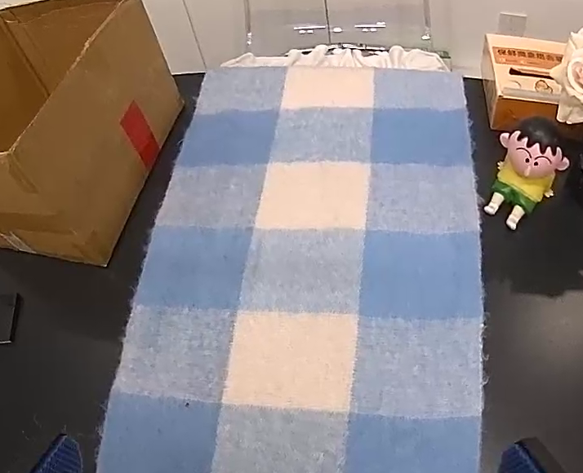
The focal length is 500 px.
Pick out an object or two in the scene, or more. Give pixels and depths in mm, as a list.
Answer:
- cloth (311, 350): 495 mm

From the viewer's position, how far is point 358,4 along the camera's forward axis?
1.32m

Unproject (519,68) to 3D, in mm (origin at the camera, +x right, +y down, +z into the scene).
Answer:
(299, -229, 593)

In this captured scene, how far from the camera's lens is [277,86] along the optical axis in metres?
0.71

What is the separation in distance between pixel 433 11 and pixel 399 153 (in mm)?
956

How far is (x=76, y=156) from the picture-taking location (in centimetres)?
50.1

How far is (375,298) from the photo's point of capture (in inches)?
20.30

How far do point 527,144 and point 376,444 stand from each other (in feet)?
1.14

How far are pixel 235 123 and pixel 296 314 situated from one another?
0.30 metres

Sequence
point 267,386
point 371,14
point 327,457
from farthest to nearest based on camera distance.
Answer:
1. point 371,14
2. point 267,386
3. point 327,457

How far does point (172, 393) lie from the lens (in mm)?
489

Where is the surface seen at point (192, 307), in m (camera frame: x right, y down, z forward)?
(-0.108, 0.076, 0.538)

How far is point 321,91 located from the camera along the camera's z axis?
0.69 metres

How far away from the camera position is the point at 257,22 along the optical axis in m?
1.19

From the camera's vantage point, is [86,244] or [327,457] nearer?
[327,457]

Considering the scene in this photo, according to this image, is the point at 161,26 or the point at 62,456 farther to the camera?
the point at 161,26

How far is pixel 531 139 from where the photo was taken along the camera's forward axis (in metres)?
0.49

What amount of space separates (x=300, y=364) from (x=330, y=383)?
36 millimetres
